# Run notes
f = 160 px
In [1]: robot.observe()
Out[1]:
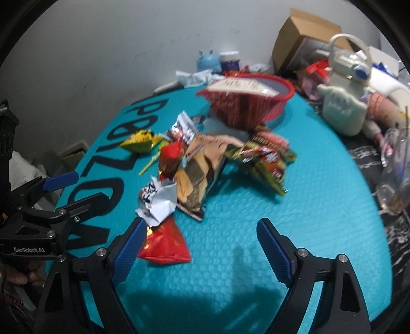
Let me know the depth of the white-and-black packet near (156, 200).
It's about 157 mm away.
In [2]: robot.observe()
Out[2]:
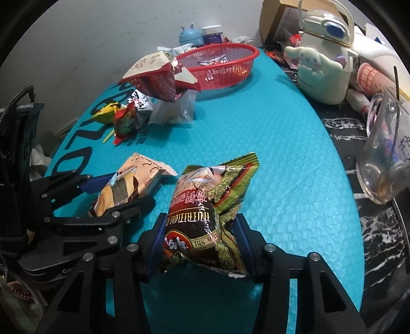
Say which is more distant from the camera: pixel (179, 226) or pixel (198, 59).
Farther: pixel (198, 59)
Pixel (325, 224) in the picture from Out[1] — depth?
About 129 mm.
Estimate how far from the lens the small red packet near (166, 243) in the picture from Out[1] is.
Roughly 141 mm.
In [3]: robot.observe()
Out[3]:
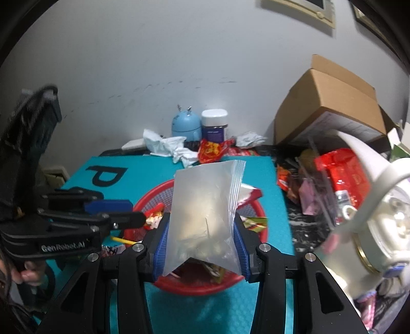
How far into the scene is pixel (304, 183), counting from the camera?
247 mm, roughly.
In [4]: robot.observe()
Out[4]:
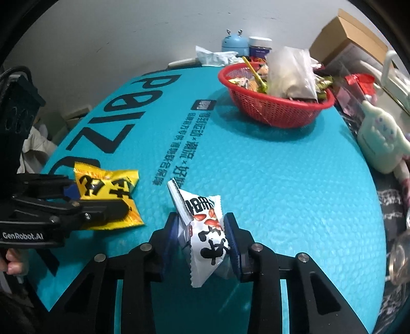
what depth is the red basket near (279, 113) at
Its depth is about 155 mm.
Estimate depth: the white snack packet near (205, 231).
Looks like 91 mm.
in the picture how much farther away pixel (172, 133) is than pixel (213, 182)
Roughly 56 mm farther from the camera.
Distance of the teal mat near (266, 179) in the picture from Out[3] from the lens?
Close to 301 mm.
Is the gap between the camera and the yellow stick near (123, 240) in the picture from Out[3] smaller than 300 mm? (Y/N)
Y
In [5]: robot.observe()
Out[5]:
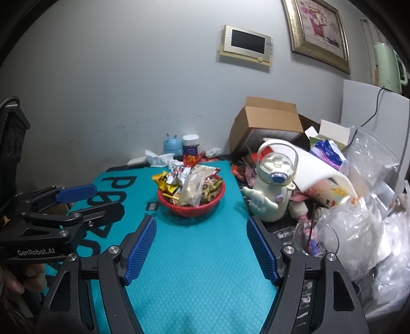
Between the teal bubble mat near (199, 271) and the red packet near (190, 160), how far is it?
Somewhere around 429 mm.
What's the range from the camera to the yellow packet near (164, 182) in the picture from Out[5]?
That's 408 mm.
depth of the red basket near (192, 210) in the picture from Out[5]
The depth is 345 mm.
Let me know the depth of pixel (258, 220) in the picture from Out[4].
Looks like 127 mm.
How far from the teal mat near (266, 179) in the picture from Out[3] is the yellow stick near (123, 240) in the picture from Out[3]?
roughly 273 mm
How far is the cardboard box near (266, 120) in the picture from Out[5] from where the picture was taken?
477 mm, roughly.
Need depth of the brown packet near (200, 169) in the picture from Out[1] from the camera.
I'd say 178 mm.
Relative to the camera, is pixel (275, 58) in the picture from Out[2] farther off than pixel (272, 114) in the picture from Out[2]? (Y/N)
Y
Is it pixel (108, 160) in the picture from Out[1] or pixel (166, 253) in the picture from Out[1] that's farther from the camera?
Pixel (108, 160) in the picture from Out[1] lies farther out.
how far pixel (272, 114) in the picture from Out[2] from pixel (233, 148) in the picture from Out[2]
About 77 mm.
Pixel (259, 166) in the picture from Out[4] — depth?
It's 160 mm away.
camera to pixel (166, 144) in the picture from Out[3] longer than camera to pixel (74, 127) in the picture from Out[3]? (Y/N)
N
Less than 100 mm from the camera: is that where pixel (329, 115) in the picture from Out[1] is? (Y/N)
N
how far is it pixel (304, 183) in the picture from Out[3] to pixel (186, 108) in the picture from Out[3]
Best guess: 363 mm.
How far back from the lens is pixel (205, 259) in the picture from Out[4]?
Close to 84 mm.
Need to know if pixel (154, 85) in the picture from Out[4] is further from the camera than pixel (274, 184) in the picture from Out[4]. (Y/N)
Y
